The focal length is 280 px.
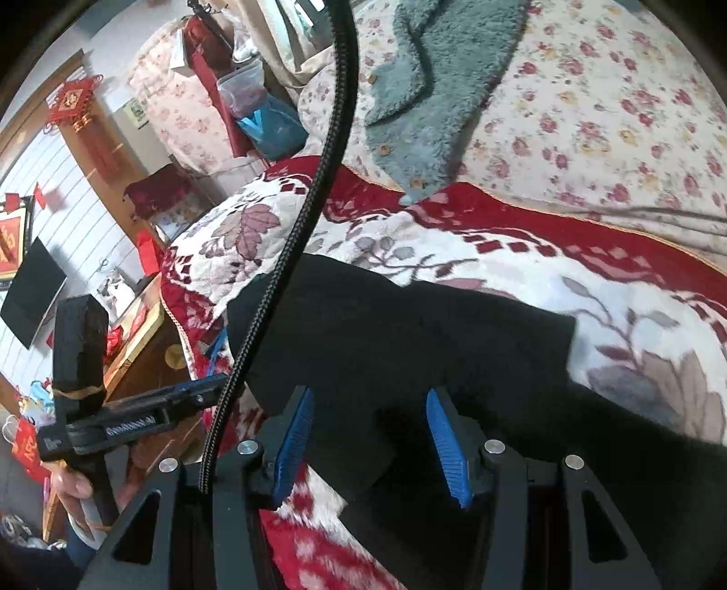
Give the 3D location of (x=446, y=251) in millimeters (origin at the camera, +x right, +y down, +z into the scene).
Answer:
(89, -77, 291)

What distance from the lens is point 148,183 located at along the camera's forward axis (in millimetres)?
1015

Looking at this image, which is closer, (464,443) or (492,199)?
(464,443)

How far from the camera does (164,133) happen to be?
102.1 cm

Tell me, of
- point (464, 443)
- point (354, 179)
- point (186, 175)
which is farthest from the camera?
point (186, 175)

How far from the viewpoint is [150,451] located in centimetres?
67.0

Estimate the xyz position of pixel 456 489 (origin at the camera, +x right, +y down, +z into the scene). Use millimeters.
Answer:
(27, 50, 71)

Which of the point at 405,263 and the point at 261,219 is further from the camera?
the point at 261,219

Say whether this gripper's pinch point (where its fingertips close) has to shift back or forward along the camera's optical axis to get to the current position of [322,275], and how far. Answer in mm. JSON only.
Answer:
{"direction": "forward", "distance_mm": 126}

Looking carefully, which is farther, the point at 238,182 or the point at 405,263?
the point at 238,182

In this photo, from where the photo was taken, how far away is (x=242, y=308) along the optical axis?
0.872ft

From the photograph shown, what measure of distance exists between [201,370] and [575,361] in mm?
449

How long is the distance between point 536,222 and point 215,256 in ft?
1.82

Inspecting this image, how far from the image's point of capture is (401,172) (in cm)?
48.6

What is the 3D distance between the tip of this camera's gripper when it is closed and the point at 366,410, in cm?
3.6

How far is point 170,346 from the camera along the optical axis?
2.173 ft

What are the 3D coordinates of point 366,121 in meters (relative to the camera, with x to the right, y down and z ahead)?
(0.003, -0.428, 0.486)

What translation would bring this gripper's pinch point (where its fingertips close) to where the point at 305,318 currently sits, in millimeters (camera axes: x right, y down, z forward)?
(-50, -40, 96)

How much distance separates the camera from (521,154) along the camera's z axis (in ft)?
1.00

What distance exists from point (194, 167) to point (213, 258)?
126.4cm

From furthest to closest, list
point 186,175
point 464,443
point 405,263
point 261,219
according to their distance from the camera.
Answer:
point 186,175
point 261,219
point 405,263
point 464,443

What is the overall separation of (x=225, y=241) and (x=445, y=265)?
1.467 ft

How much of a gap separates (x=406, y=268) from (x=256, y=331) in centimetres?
24.1

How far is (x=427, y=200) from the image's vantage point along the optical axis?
0.37 metres

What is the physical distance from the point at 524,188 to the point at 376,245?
0.786 ft

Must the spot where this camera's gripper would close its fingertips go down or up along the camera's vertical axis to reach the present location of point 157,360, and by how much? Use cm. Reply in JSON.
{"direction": "down", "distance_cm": 7.5}

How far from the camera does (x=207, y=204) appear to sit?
129.6 cm
